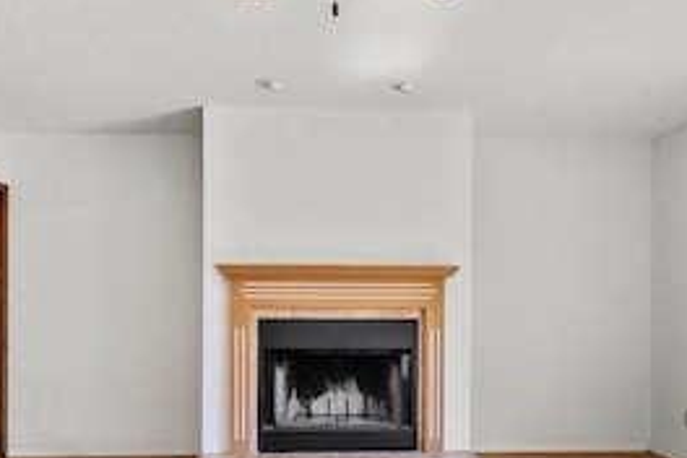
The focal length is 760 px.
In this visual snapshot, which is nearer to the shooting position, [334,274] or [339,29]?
[339,29]

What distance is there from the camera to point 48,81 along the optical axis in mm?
4761

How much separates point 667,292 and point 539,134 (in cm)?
157

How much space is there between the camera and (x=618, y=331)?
234 inches

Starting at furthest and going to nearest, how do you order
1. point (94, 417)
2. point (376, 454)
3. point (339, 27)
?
point (94, 417) → point (376, 454) → point (339, 27)

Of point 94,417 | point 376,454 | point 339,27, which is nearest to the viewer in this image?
point 339,27

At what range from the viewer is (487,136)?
604 centimetres

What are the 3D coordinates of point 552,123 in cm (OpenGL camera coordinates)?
(154, 74, -563)

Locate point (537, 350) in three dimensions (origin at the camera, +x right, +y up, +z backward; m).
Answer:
(1.56, -0.98, -5.91)

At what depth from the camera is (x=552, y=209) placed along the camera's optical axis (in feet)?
19.8

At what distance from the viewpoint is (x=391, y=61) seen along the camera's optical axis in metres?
4.31

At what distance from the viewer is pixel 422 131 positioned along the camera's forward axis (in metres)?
5.31

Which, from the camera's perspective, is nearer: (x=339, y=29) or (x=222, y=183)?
(x=339, y=29)

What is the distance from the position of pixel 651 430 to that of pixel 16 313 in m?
5.04

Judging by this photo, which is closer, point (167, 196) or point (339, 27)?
point (339, 27)

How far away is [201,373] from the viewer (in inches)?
213

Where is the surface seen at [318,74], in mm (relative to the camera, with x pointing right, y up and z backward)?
(-129, 861, -4546)

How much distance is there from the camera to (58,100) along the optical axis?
5146 millimetres

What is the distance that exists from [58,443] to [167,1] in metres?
3.71

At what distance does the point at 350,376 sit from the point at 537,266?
1801 millimetres

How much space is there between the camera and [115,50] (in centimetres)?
421

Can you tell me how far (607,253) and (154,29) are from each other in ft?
12.7

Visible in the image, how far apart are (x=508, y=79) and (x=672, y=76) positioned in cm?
95
